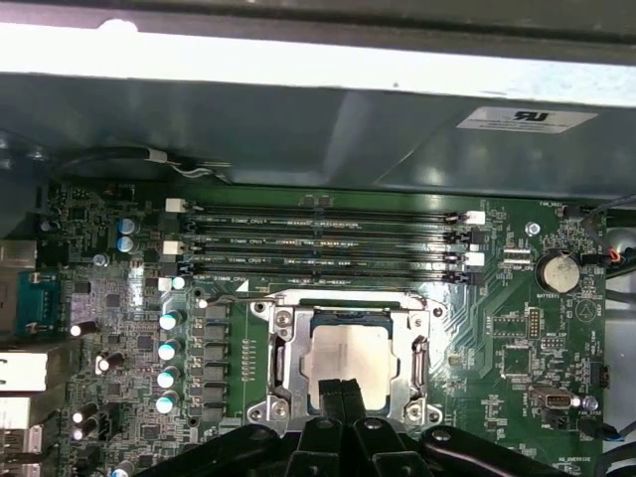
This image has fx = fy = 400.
- The surface at [589, 329] is how far from the surface at [605, 247]?
- approx. 0.046 metres
- is the surface at [568, 273] closer than 0.1 metres to the camera
Reply YES or NO.
- NO
- Check the photo: how much farther is the surface at [615, 219] than the surface at [129, 307]?
- approx. 0.033 metres
- what's the real distance the surface at [129, 307] to the surface at [46, 162]
- approx. 0.081 metres
